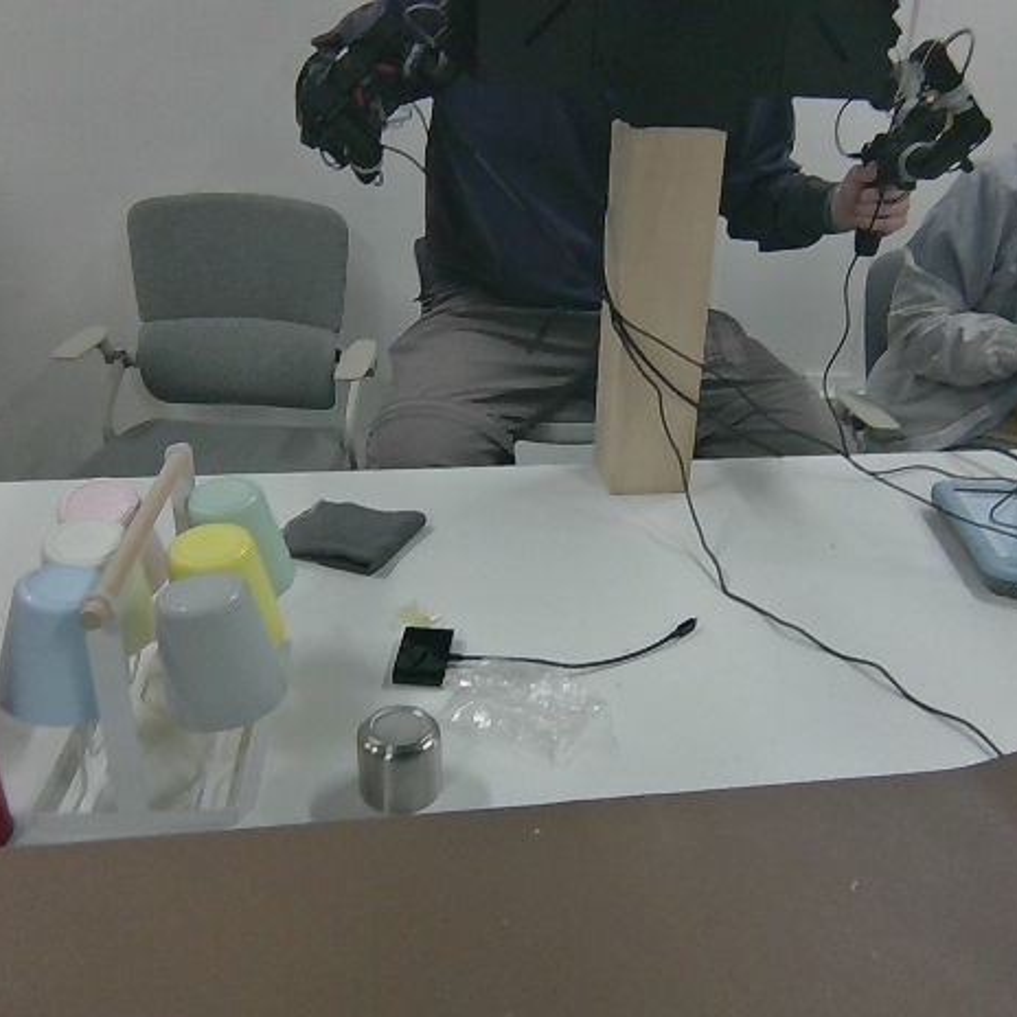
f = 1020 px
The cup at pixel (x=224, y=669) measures 6.5 centimetres across.
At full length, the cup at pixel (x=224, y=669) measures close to 9.9 centimetres.
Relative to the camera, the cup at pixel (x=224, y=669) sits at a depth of 62.9 centimetres.
